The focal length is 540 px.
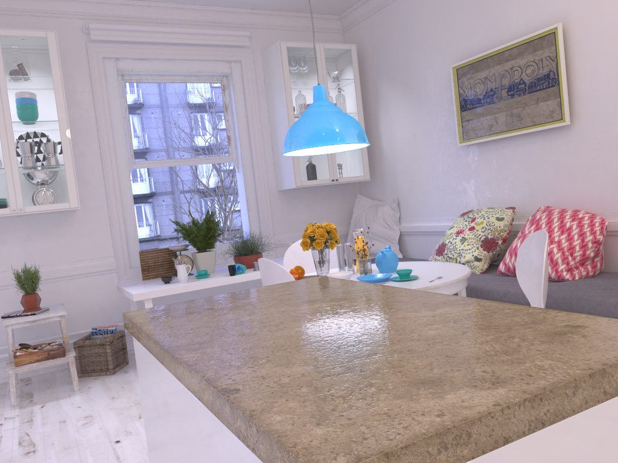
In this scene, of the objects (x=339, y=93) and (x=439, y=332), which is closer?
(x=439, y=332)

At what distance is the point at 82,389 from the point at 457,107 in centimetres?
342

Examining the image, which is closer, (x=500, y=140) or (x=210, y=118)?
(x=500, y=140)

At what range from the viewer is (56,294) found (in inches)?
168

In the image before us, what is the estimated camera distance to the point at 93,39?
4.31 m

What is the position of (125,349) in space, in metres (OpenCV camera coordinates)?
(-1.42, 0.92, 4.14)

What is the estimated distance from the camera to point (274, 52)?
4.85m

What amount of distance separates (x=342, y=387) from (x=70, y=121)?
4.23 metres

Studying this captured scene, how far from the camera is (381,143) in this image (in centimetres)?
517

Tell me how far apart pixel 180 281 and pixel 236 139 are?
174 cm

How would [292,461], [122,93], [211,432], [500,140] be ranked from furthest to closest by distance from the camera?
[122,93]
[500,140]
[211,432]
[292,461]

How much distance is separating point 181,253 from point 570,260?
10.3 feet

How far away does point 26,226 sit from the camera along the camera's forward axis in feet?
13.7

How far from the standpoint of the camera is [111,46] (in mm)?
4446

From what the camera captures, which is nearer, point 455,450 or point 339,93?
point 455,450

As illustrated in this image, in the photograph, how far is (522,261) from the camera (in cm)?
270

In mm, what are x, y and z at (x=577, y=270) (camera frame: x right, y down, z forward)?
(1508, 222, 3002)

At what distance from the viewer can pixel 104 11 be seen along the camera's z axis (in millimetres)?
4420

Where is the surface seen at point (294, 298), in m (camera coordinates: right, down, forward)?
(-0.04, 0.18, 1.45)

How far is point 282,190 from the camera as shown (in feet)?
16.8

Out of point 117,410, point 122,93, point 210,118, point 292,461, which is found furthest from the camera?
point 210,118

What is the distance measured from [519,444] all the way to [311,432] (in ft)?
0.80

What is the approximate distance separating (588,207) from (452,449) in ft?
10.6
